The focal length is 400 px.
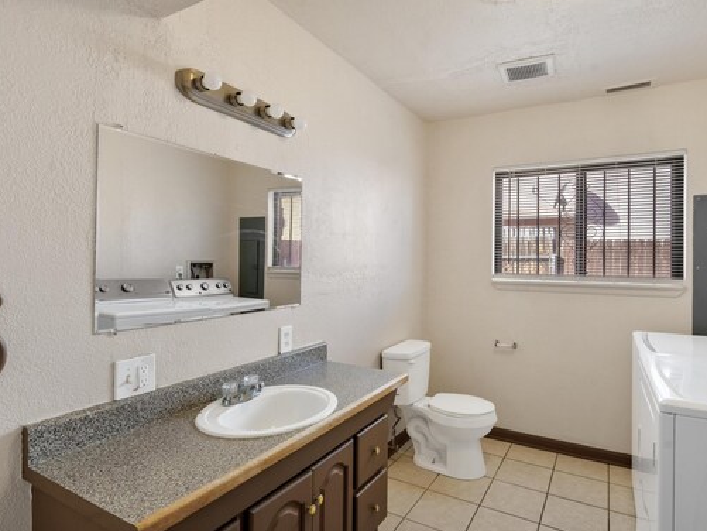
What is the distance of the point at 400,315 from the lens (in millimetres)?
2920

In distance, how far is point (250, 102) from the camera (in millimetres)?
1561

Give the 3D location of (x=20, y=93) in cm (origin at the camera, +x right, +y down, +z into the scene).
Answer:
(-86, -45, 109)

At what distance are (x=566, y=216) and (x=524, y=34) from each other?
137cm

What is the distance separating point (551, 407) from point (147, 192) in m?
2.83

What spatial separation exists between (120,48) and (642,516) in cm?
265

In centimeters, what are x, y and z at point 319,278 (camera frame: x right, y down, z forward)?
(-17, 7, 214)

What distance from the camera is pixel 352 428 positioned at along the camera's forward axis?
1554mm

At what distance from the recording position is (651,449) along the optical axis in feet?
4.78

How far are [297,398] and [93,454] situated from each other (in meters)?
0.68

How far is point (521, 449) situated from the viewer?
284 centimetres

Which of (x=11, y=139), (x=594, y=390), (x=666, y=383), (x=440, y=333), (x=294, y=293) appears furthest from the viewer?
(x=440, y=333)

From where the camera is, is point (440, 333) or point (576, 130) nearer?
point (576, 130)

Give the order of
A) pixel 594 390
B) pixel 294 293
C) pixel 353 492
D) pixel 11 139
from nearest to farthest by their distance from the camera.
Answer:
pixel 11 139 < pixel 353 492 < pixel 294 293 < pixel 594 390

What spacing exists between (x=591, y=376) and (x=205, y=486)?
103 inches

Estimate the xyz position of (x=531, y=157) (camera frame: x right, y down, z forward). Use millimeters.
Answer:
(1317, -797, 2867)

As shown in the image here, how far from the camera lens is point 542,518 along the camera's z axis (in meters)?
2.10

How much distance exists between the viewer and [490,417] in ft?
8.05

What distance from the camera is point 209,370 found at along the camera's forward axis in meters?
1.59

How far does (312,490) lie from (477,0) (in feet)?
6.71

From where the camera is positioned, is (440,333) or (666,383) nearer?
(666,383)

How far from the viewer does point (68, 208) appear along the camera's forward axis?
3.92 feet
